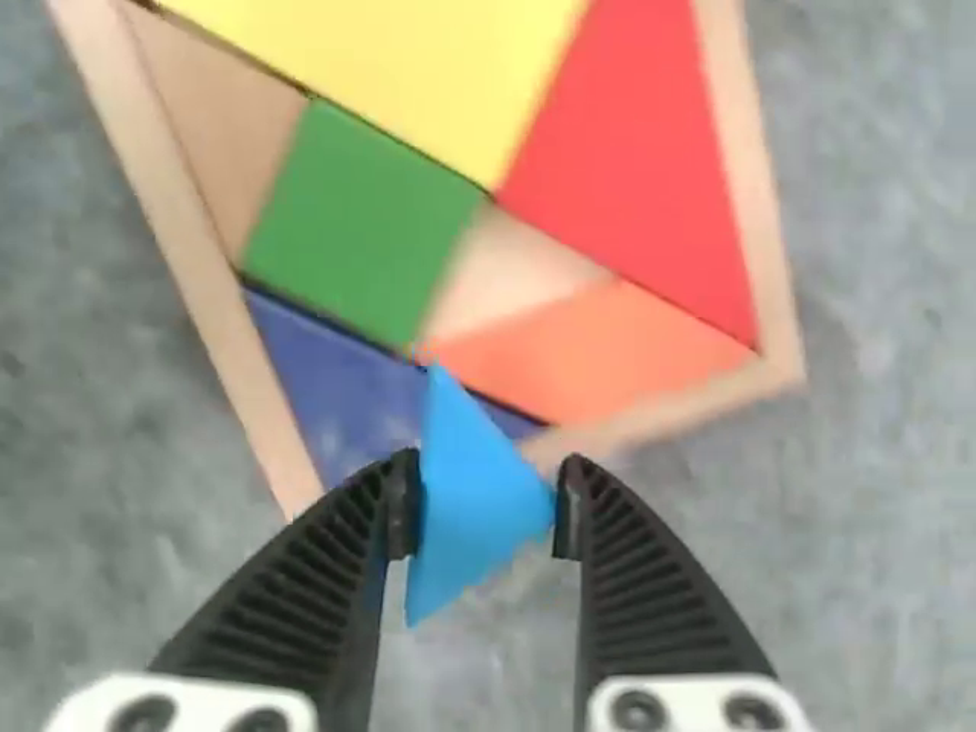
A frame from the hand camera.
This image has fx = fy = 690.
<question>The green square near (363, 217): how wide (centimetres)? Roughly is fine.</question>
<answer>3 centimetres or so.</answer>
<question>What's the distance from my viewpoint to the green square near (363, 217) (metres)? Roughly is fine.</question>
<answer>0.13 metres.</answer>
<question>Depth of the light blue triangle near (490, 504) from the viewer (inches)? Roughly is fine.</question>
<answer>Roughly 5 inches.</answer>
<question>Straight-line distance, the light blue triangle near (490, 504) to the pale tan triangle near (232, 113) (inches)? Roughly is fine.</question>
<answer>Close to 3 inches.</answer>
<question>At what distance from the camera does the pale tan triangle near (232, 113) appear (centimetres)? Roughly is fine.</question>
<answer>Somewhere near 13 centimetres.</answer>
